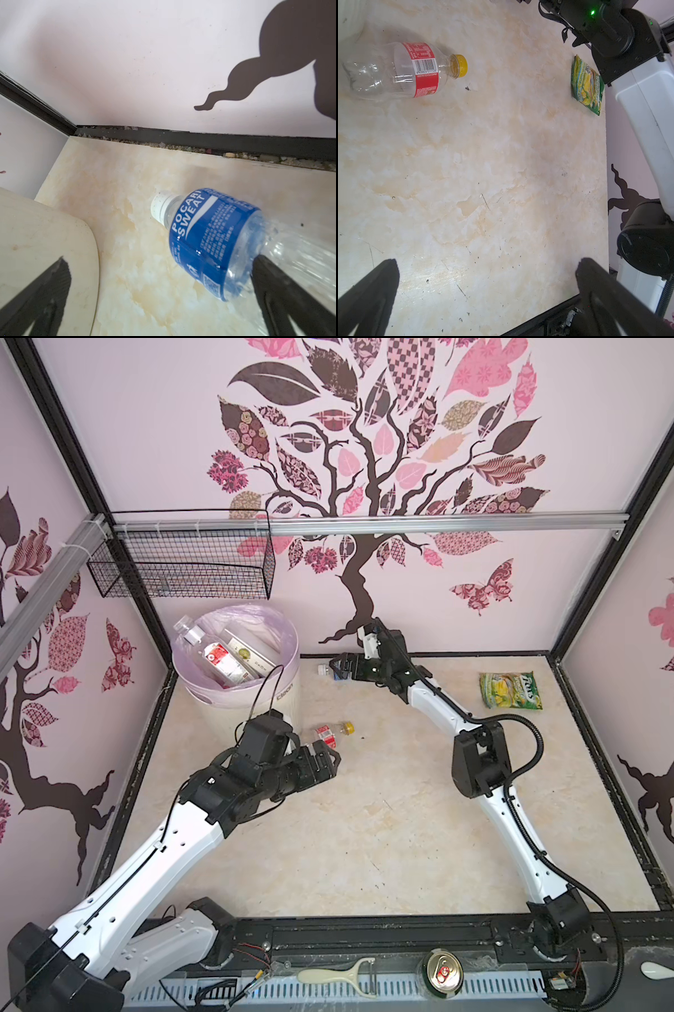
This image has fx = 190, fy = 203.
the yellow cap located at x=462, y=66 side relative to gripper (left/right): left
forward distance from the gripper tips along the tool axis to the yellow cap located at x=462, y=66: 254mm
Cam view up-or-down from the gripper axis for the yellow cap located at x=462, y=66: up
